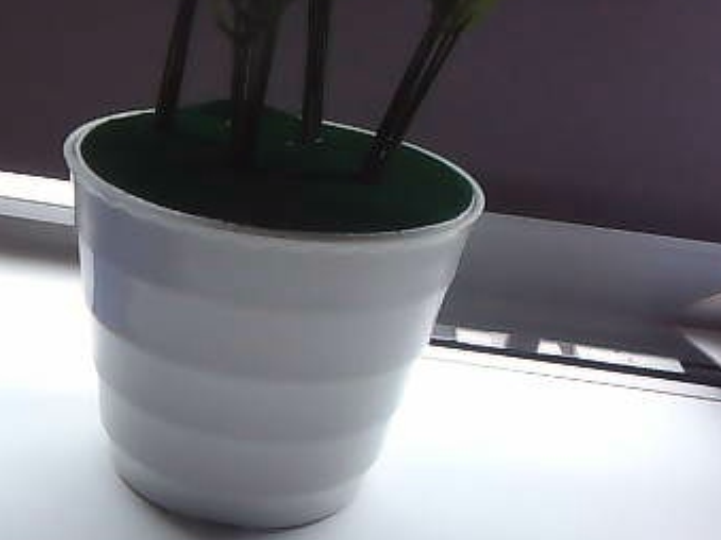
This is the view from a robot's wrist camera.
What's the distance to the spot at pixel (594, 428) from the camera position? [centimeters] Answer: 51 centimeters
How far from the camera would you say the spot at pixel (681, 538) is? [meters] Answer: 0.43 meters
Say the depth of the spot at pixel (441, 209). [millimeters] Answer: 384 millimeters
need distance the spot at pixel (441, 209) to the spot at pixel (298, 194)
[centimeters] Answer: 6 centimeters
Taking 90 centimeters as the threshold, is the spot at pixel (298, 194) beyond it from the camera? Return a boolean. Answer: False
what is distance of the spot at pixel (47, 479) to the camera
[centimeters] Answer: 39 centimeters
